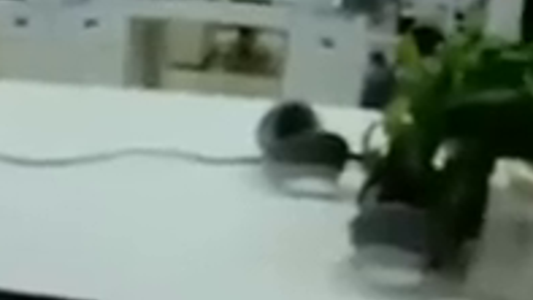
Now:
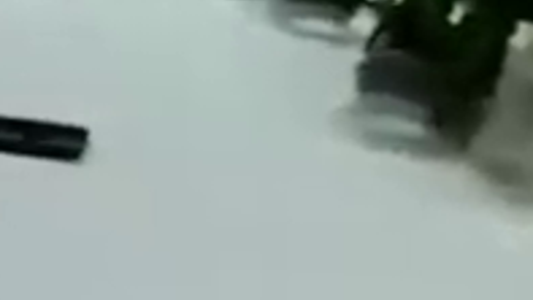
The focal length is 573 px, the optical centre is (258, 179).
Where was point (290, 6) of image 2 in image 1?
[282, 168]
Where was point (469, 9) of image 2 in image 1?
[451, 151]
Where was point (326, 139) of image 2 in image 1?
[325, 296]
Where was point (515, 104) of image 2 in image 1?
[502, 240]
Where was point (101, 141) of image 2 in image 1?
out of view
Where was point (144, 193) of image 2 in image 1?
out of view
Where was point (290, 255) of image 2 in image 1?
out of view
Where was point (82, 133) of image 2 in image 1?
out of view
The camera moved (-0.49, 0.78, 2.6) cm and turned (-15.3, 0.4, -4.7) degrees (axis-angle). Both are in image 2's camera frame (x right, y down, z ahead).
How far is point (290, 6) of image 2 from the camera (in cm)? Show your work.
Match in image 1: (282, 168)
Lens distortion: too large to triangulate
Depth by eye ≈ 77.5 cm
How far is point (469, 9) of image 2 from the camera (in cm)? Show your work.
Match in image 1: (451, 151)
Lens distortion: too large to triangulate
Depth by eye ≈ 53.2 cm
